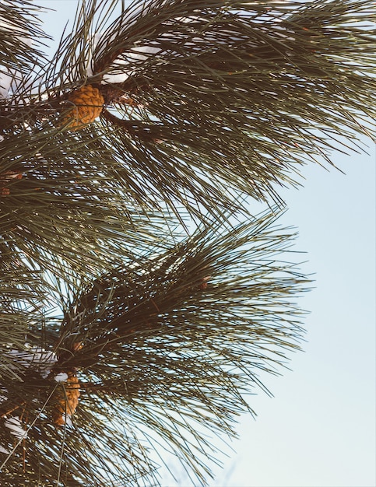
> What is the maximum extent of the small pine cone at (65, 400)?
around 2.2 inches
